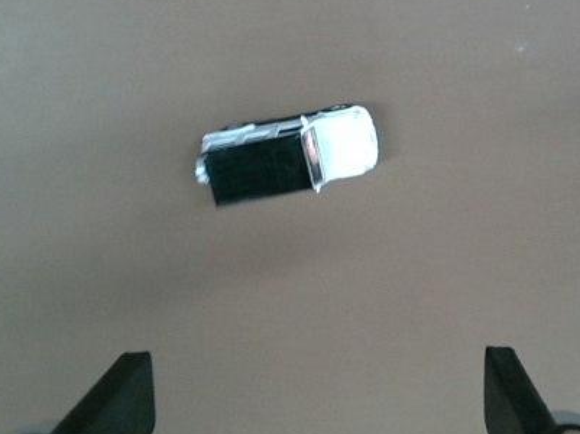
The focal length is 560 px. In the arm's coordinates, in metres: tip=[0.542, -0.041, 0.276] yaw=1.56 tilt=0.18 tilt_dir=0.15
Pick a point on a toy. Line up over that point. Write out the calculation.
Toy: pixel (288, 158)
Where the gripper would land: (332, 137)
Gap right in the image ≈ -0.032 m
Gap up in the image ≈ -0.010 m
Image right, in the arm's axes = (cos(yaw), sin(yaw)) = (cos(1.56), sin(1.56)) = (0.011, 1.000)
Image up, in the arm's axes = (-sin(yaw), cos(yaw)) = (-1.000, 0.011)
Move = gap right · image right + gap up · image up = -0.032 · (0.011, 1.000) + (-0.010) · (-1.000, 0.011) = (0.010, -0.032) m
Target = tip + move = (0.542, -0.041) + (0.010, -0.032) = (0.552, -0.073) m
Distance to move = √(0.010² + (-0.032)²) = 0.034 m
Lined up before moving (within 0.02 m)? 0.034 ≥ 0.02, so no
